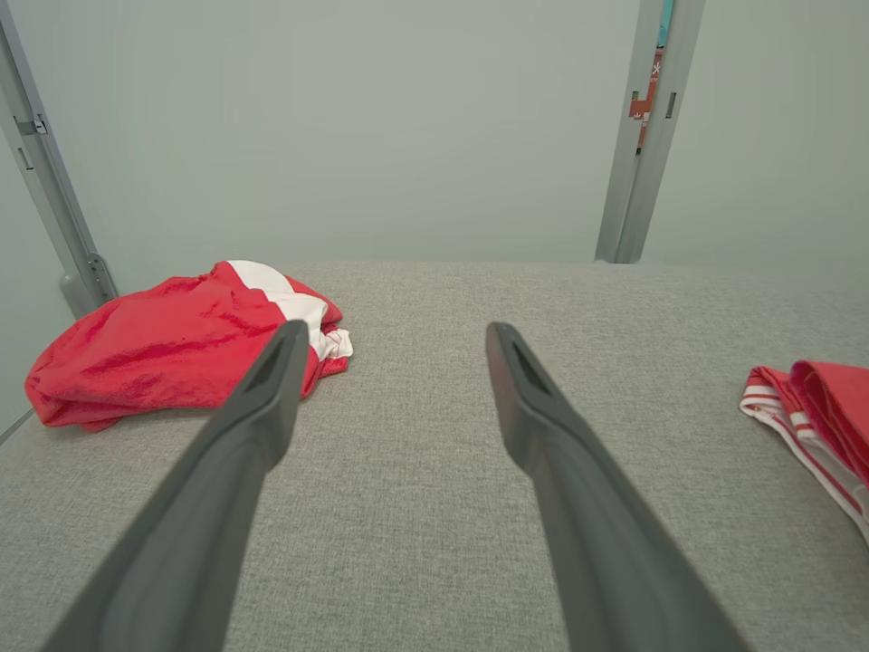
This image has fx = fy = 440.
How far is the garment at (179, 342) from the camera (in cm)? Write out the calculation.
True size ≈ 22.8 cm
Edges: (31, 368), (341, 315)
Size in pixels = √((341 - 31)² + (368 - 315)²) = 314 px
Depth = focal length × true size / size in pixels = 440 × 22.8 / 314 = 31.9 cm
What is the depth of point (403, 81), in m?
0.653
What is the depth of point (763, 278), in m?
0.402
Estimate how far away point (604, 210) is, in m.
0.708
